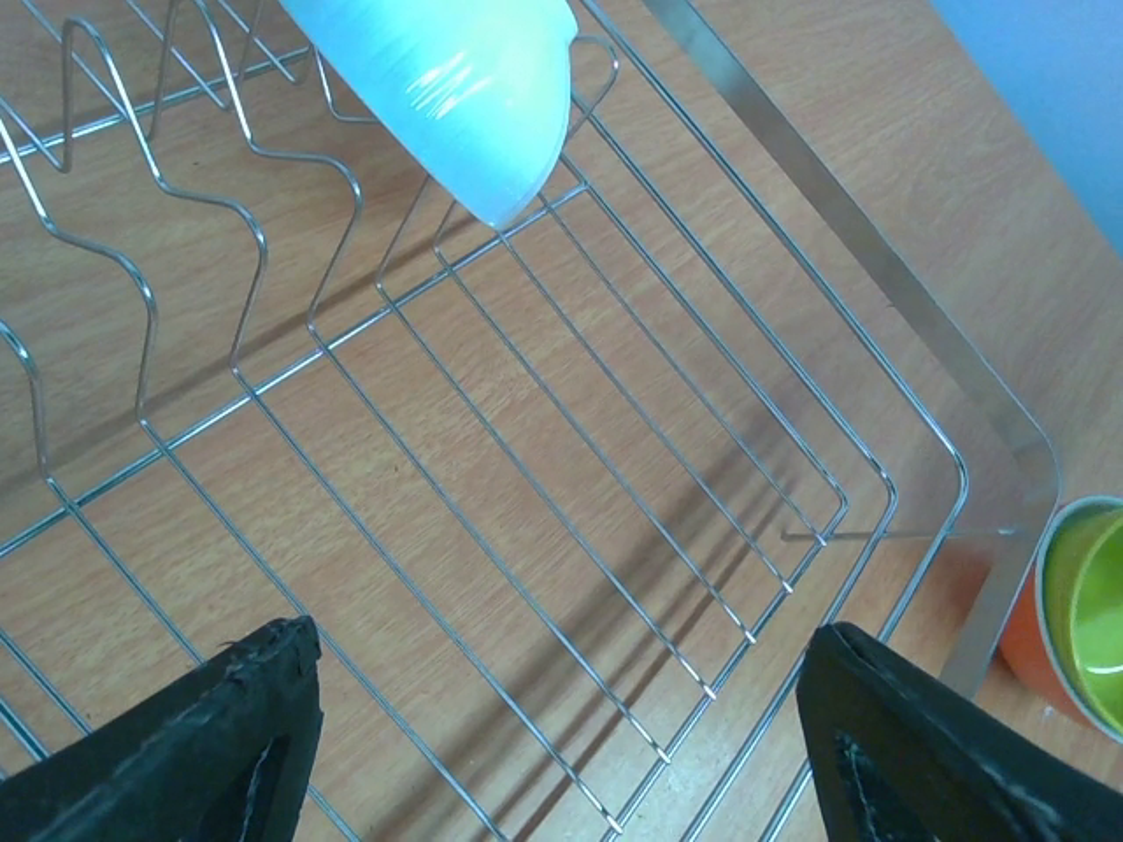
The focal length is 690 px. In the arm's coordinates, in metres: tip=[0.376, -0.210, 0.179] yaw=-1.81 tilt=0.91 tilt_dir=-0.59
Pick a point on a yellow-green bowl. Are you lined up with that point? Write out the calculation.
Yellow-green bowl: pixel (1071, 583)
Where the gripper would land if lowered vertically: (364, 676)
Error right in the image ~ 0.291 m
Error up in the image ~ 0.044 m
Image right, in the arm's axes = (cos(yaw), sin(yaw)) = (cos(-1.81), sin(-1.81)) = (-0.237, -0.972)
Image up, in the arm's axes = (-sin(yaw), cos(yaw)) = (0.972, -0.237)
Move = error right * image right + error up * image up = 0.291 * (-0.237, -0.972) + 0.044 * (0.972, -0.237) = (-0.026, -0.293) m
New position = tip + move = (0.376, -0.210) + (-0.026, -0.293) = (0.350, -0.503) m
Length of the move = sqrt((-0.026)**2 + (-0.293)**2) = 0.294 m
Lined up (within 0.02 m)? 0.294 >= 0.02, so no
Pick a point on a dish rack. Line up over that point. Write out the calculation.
Dish rack: pixel (469, 474)
Where the gripper would land if lowered vertically: (364, 676)
Error right in the image ~ 0.032 m
Error up in the image ~ 0.078 m
Image right, in the arm's axes = (cos(yaw), sin(yaw)) = (cos(-1.81), sin(-1.81)) = (-0.237, -0.972)
Image up, in the arm's axes = (-sin(yaw), cos(yaw)) = (0.972, -0.237)
Move = error right * image right + error up * image up = 0.032 * (-0.237, -0.972) + 0.078 * (0.972, -0.237) = (0.068, -0.050) m
New position = tip + move = (0.376, -0.210) + (0.068, -0.050) = (0.444, -0.260) m
Length of the move = sqrt(0.068**2 + (-0.050)**2) = 0.084 m
Lined up before the move (within 0.02 m)? 0.084 >= 0.02, so no
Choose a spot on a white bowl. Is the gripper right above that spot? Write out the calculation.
White bowl: pixel (465, 78)
Where the gripper would land if lowered vertically: (364, 676)
Error right in the image ~ -0.009 m (as if seen from straight overhead; perspective puts the point's pixel right of the landing spot)
Error up in the image ~ 0.158 m
Image right, in the arm's axes = (cos(yaw), sin(yaw)) = (cos(-1.81), sin(-1.81)) = (-0.237, -0.972)
Image up, in the arm's axes = (-sin(yaw), cos(yaw)) = (0.972, -0.237)
Move = error right * image right + error up * image up = -0.009 * (-0.237, -0.972) + 0.158 * (0.972, -0.237) = (0.156, -0.029) m
New position = tip + move = (0.376, -0.210) + (0.156, -0.029) = (0.532, -0.239) m
Length of the move = sqrt(0.156**2 + (-0.029)**2) = 0.159 m
Lined up (within 0.02 m)? 0.159 >= 0.02, so no
